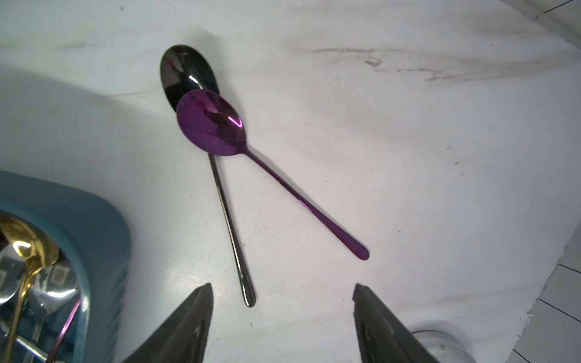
1. How far left/right must the TCP travel to sit in line with the purple spoon seen at (208, 120)?
Left by 54 millimeters
2. How deep is the purple spoon seen at (208, 120) relative to the fingertips, in the gripper's pointing direction?
86 millimeters
3. vertical offset of the purple spoon seen at (208, 120) from the tool axis in the end effector's frame?
Up by 59 millimeters
